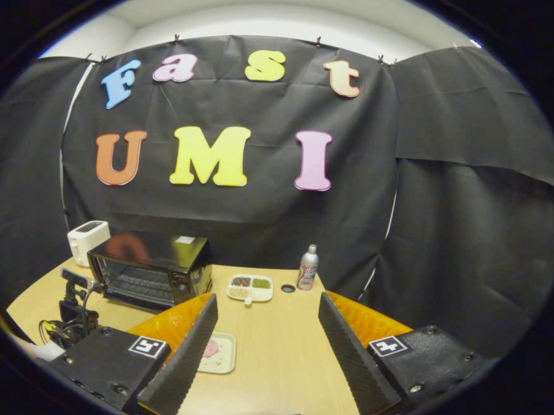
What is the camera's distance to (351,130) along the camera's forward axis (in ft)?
2.706

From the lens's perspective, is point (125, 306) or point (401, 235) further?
point (401, 235)

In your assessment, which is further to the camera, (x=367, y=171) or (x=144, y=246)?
(x=367, y=171)

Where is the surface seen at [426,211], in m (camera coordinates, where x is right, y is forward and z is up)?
(0.606, 0.652, -0.008)

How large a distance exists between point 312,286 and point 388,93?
1162mm

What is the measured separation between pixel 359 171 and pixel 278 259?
0.592m

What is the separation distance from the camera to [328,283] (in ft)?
3.072

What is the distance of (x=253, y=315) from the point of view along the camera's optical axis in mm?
510

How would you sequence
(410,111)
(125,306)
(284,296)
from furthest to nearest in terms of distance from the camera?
(410,111), (284,296), (125,306)

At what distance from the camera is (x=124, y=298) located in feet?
1.348

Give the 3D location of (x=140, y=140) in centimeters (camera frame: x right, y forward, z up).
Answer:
(-61.9, 73.0, 36.4)

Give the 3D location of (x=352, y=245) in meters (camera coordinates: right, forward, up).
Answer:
(0.364, 0.908, -0.200)

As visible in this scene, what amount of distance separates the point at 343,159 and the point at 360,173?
0.107 m

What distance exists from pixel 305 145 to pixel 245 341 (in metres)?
0.829

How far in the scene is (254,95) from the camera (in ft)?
2.612

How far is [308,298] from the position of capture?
0.619m

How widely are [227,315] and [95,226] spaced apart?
0.695 meters

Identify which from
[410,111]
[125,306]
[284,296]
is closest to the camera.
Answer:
[125,306]

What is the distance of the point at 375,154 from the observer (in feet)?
2.791

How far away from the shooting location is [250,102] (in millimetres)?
802

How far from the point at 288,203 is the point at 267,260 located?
0.310 metres

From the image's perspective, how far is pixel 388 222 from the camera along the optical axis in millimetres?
896

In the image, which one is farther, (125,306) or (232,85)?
(232,85)
